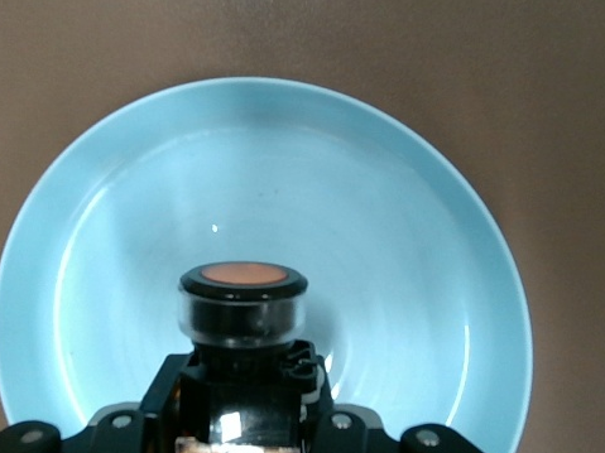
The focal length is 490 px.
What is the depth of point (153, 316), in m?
0.185
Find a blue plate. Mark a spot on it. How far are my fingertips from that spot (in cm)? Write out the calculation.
Where the fingertips would meet: pixel (243, 399), depth ≈ 16.4 cm
Blue plate: pixel (293, 174), depth ≈ 17.3 cm
Ahead = object depth - fingertip depth = 17.3 - 16.4 = 0.9 cm
Right of the fingertips ≈ 1.7 cm
Down from the fingertips ≈ -7.6 cm
Straight-line distance = √(ahead² + right² + down²) = √(0.9² + 1.7² + (-7.6)²) = 7.8 cm
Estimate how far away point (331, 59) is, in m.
0.174
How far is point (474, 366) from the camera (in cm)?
16.7
